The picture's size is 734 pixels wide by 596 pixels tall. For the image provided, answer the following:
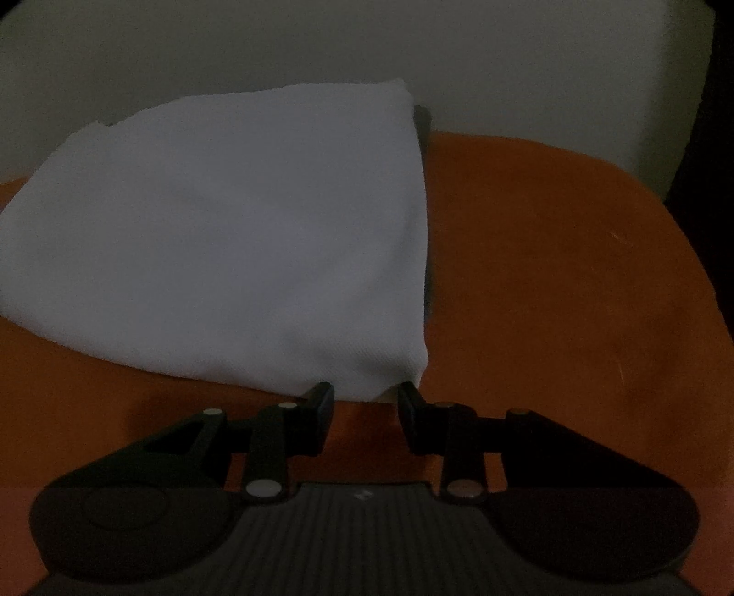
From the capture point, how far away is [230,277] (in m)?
0.176

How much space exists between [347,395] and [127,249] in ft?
0.536

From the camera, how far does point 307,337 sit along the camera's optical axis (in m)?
0.166

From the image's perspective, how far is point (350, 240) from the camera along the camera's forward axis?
7.29 inches

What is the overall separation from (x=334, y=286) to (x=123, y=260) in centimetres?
13.7

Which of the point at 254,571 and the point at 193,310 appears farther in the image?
the point at 193,310

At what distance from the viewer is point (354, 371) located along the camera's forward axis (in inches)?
6.35

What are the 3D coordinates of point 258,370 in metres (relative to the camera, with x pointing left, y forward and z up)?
(0.057, 0.164, -0.027)

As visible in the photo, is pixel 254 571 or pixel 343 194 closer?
pixel 254 571

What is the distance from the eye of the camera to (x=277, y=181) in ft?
0.649

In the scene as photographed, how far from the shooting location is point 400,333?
0.162m

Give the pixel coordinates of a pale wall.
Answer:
[320, 41]

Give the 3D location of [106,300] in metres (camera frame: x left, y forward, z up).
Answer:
(0.161, 0.161, 0.010)

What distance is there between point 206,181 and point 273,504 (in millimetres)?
203

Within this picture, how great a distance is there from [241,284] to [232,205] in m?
0.054

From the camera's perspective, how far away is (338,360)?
0.163 meters

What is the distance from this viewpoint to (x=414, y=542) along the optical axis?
0.047 m
